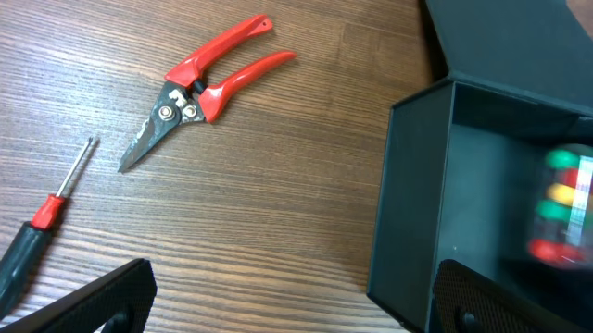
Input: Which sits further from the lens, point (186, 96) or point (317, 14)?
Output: Point (317, 14)
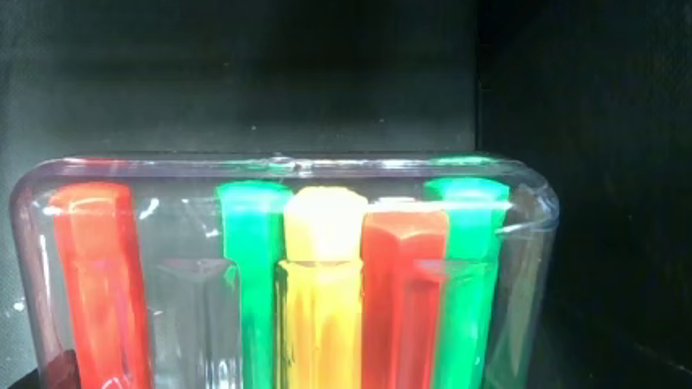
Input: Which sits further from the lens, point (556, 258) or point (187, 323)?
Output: Point (556, 258)
